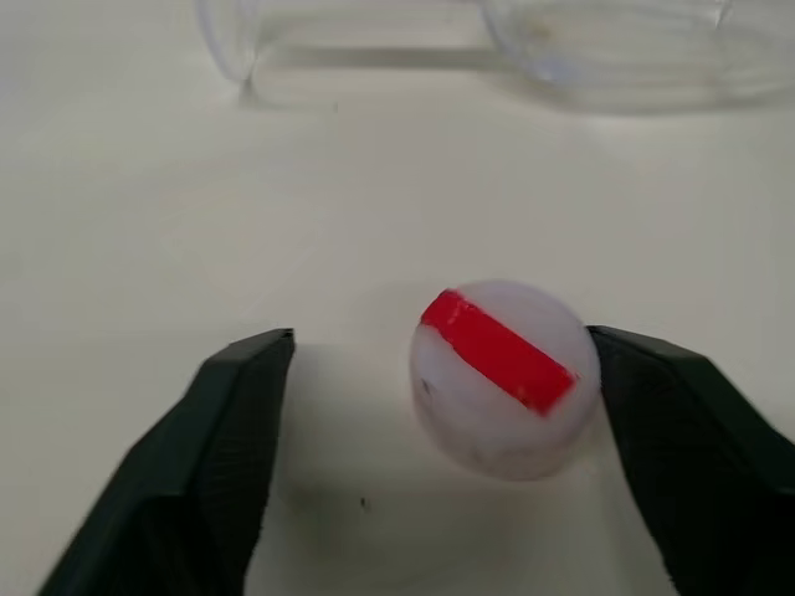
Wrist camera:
How far away does the white cap @ x=503, y=376 sit from the point where this was shot in cm?
8.4 cm
How much jaw opening does the white cap @ x=503, y=376 require in cm?
3.4 cm
